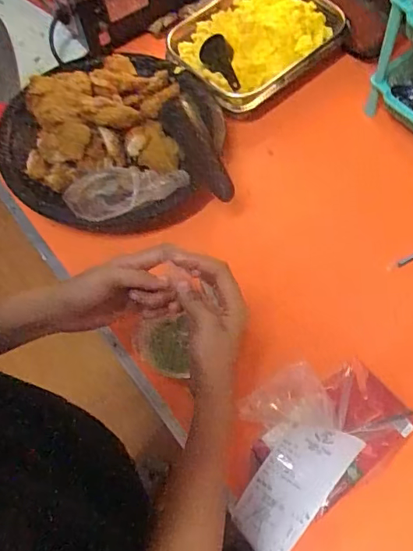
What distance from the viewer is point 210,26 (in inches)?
36.76

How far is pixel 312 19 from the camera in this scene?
924mm

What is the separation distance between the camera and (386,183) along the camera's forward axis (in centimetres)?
85.4

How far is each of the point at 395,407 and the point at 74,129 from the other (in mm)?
587

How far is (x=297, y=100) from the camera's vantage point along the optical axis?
2.838 ft

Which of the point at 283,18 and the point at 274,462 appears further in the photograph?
the point at 283,18

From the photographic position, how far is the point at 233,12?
0.931 meters

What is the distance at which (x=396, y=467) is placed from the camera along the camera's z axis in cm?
58.6

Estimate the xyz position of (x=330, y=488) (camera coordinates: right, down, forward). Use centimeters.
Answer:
(13.5, 23.4, 50.0)

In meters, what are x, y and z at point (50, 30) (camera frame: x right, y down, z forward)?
(-0.303, -0.475, 1.035)

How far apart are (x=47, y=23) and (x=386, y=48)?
664 millimetres

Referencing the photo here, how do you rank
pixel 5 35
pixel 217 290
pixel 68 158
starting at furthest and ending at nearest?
pixel 5 35
pixel 68 158
pixel 217 290

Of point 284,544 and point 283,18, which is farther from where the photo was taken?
point 283,18

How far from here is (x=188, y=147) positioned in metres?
0.772

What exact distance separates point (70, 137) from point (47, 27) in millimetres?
428

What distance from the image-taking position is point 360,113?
0.859 metres

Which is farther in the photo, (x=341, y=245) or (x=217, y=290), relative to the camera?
(x=341, y=245)

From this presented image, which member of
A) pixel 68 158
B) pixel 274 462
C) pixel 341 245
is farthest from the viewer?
pixel 341 245

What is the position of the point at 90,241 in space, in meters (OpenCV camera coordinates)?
(-0.180, -0.051, 0.789)

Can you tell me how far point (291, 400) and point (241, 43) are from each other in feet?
2.114

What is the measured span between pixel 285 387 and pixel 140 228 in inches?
13.59

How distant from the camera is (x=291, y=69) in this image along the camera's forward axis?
0.868 metres

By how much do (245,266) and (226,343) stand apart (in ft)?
1.218
